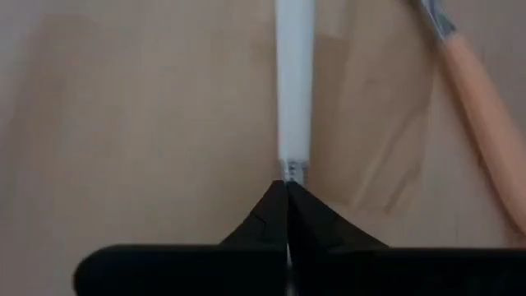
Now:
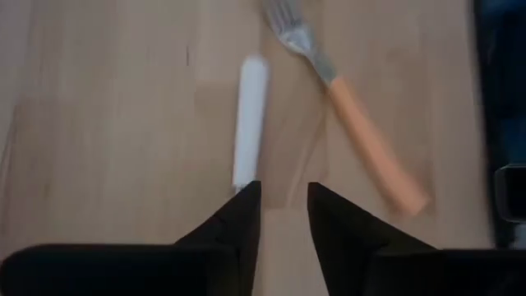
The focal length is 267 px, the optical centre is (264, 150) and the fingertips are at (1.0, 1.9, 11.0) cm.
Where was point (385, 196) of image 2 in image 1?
[509, 217]
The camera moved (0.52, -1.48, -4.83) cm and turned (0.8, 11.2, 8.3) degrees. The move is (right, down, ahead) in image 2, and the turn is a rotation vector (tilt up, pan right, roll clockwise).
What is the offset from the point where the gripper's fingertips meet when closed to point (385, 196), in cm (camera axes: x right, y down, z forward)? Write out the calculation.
Match in image 1: (509, 217)
Lens distortion: small
Corrected for the turn = (509, 217) rotated by (-0.8, -11.2, -8.3) degrees = (433, 184)
Disparity in x = 433 - 385 = 48 px
Pixels from centre = 433 - 264 = 169 px
Depth = (focal length * move right - pixels from centre * move ahead) / disparity = (267 * 0.52 - 169 * (-4.83)) / 48 = (138.84 - (-816.27)) / 48 = 955.11 / 48 = 19.9 cm
Right of the camera = (x - centre x) * depth / focal length = (385 - 264) * 19.9 / 267 = 9.0 cm
Down from the camera = (y - centre y) * depth / focal length = (196 - 150) * 19.9 / 267 = 3.4 cm
Offset = (right, down, depth) - fingertips = (9.0, 3.4, 19.9) - (1.0, 1.9, 11.0) = (8.0, 1.5, 8.9) cm
Would closing now pinch that exact spot? no
